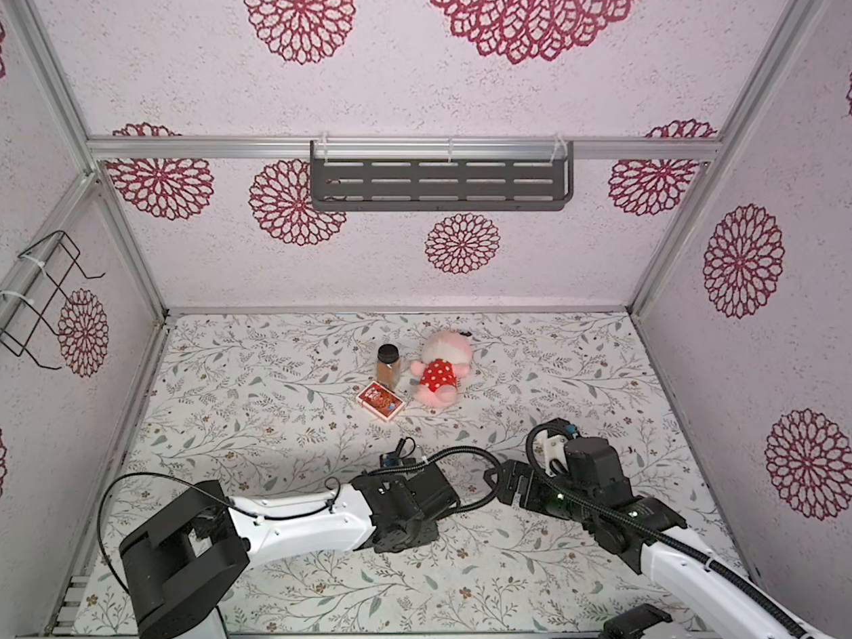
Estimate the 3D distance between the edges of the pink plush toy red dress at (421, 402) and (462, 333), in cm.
18.0
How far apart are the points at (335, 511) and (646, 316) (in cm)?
103.9
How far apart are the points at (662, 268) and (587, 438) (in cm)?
68.1
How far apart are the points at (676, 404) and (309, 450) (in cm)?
81.5
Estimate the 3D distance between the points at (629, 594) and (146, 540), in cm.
75.1
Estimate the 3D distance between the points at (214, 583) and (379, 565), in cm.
46.9
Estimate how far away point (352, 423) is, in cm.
103.3
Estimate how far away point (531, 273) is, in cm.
121.7
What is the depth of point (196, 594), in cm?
43.2
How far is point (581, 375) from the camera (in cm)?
111.3
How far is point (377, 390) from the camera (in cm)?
106.3
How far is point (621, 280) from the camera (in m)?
1.231
